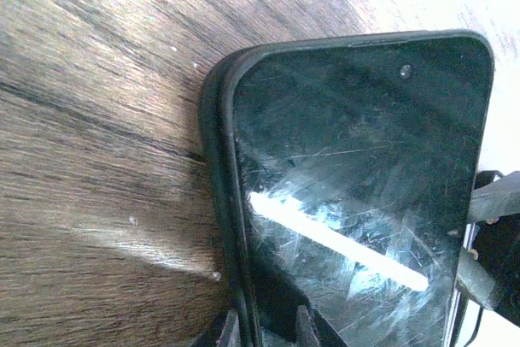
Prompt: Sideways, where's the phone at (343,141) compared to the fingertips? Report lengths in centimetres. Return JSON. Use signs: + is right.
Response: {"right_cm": 1.9}

